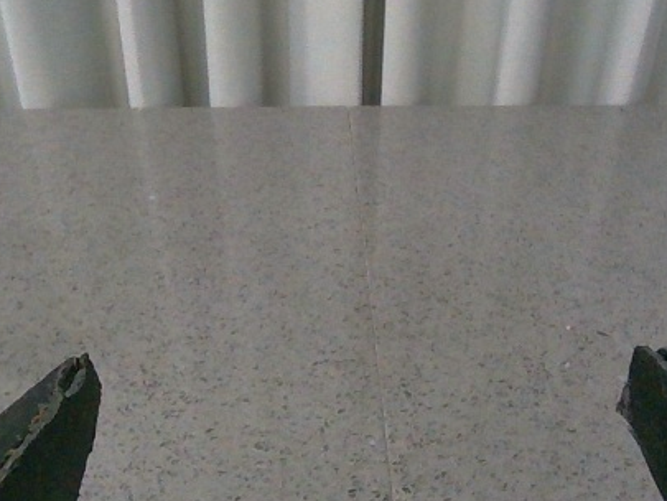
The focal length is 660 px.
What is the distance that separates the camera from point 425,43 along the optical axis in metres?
0.66

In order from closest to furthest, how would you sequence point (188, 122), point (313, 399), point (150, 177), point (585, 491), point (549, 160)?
point (585, 491)
point (313, 399)
point (150, 177)
point (549, 160)
point (188, 122)

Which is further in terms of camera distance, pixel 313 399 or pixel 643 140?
pixel 643 140

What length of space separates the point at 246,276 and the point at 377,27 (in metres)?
0.37

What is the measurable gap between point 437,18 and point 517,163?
0.19 m

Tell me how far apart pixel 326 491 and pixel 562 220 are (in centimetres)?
28.9

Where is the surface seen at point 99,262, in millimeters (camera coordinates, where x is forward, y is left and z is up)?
(420, 153, -8)

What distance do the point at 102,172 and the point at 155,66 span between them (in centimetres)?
18.2

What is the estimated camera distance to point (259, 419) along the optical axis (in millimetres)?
314

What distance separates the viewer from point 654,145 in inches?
23.63

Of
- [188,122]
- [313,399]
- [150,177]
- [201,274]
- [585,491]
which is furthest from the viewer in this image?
[188,122]

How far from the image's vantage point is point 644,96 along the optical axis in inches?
28.41

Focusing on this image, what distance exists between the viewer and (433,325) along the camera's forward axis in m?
0.38

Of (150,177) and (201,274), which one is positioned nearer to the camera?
(201,274)

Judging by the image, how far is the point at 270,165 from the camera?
55.0cm

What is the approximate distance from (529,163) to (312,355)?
303mm

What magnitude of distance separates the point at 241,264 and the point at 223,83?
1.028 ft

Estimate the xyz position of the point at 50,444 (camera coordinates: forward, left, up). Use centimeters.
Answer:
(8.1, 3.6, -2.4)

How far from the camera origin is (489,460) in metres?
0.30

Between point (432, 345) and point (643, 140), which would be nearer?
point (432, 345)

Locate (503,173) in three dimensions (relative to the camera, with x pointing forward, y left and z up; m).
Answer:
(0.546, -0.138, 0.063)

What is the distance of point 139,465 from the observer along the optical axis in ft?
0.95

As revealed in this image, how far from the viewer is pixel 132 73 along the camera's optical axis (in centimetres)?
66.0
